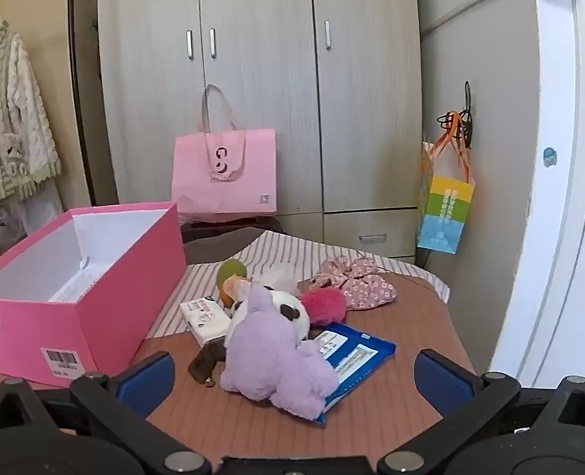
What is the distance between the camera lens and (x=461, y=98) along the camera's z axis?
88.1 cm

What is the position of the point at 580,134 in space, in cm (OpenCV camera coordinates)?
(53.2, -20.6, 52.1)

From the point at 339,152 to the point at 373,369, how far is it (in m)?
0.94

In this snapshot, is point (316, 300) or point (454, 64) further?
point (454, 64)

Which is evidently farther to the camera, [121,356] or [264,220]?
[264,220]

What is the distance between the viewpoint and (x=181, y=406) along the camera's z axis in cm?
30.6

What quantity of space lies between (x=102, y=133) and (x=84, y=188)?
0.23 m

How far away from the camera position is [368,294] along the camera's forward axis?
1.467ft

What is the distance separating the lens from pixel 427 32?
108.0cm

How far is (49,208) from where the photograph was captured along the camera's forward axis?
3.967 ft

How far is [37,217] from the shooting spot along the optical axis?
1185mm

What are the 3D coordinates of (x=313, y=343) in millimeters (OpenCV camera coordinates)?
(17, 85, 291)

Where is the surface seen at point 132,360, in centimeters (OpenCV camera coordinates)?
(-17.5, 13.2, 36.4)

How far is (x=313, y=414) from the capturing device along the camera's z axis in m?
0.27

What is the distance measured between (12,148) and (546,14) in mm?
1479

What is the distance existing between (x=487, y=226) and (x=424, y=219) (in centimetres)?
15.3

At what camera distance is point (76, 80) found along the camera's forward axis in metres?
0.83

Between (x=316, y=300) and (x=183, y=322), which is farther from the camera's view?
(x=183, y=322)

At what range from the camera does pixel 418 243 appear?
0.89 metres

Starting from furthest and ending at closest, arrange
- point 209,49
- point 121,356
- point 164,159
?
point 164,159
point 209,49
point 121,356

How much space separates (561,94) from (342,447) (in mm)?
663

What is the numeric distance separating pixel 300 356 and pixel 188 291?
0.27 m

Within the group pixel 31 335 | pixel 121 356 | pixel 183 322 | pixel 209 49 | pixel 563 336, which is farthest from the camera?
pixel 209 49
